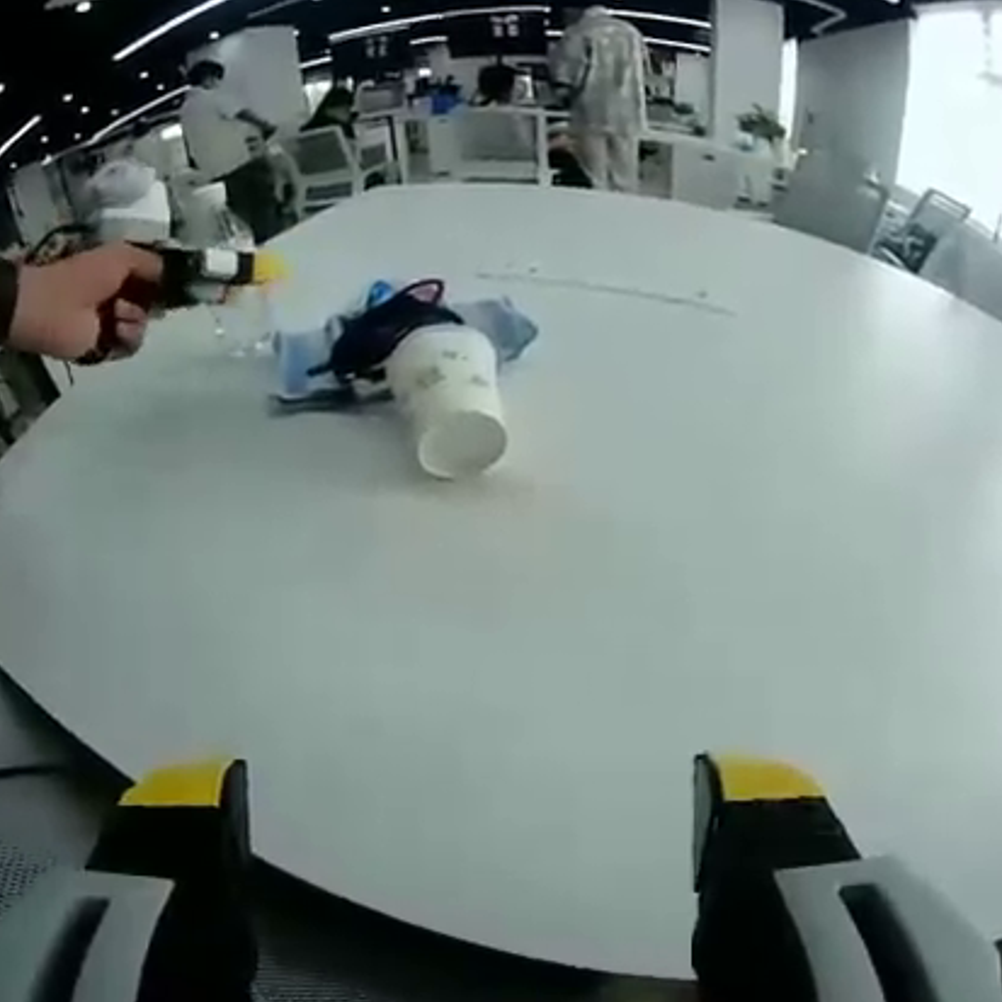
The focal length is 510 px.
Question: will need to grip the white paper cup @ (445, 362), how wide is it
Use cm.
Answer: 5.7 centimeters.

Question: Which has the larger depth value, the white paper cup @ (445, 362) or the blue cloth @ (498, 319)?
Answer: The blue cloth.

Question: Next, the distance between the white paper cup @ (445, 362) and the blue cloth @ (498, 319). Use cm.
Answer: 14.7 centimeters.

